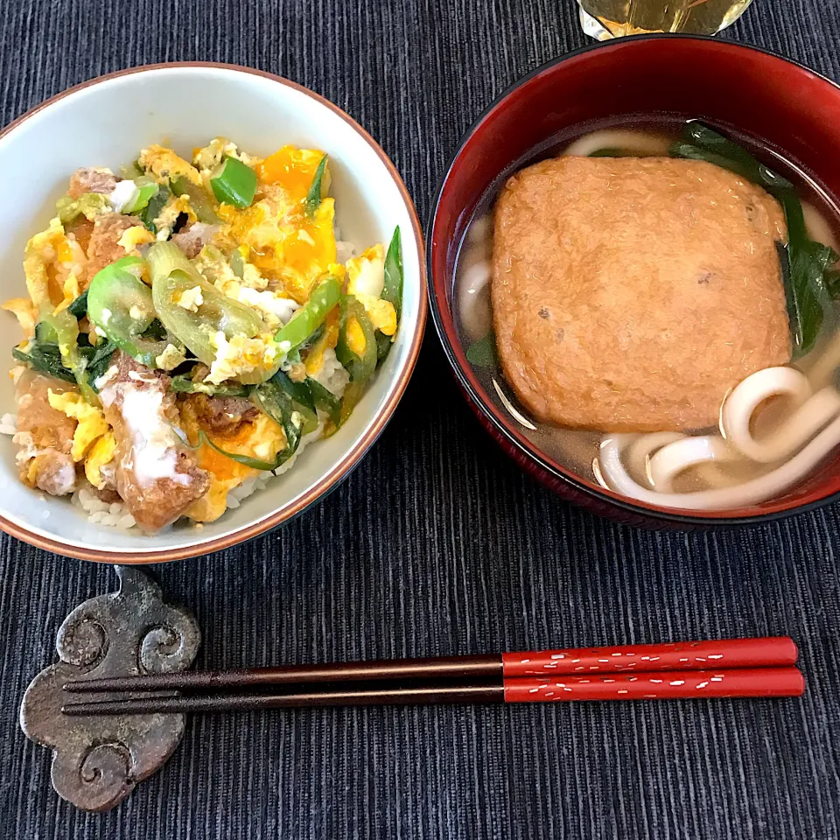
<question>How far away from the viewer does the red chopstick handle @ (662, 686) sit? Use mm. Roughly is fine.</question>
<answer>320</answer>
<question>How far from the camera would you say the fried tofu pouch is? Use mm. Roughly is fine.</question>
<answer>338</answer>
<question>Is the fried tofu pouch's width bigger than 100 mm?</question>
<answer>No.</answer>
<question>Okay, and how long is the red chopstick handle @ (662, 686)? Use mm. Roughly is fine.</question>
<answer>88</answer>
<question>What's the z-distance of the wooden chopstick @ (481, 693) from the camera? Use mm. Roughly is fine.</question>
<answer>320</answer>
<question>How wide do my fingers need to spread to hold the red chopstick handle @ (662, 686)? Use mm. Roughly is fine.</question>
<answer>8</answer>
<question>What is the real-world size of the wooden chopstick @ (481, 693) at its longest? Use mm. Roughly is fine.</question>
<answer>218</answer>
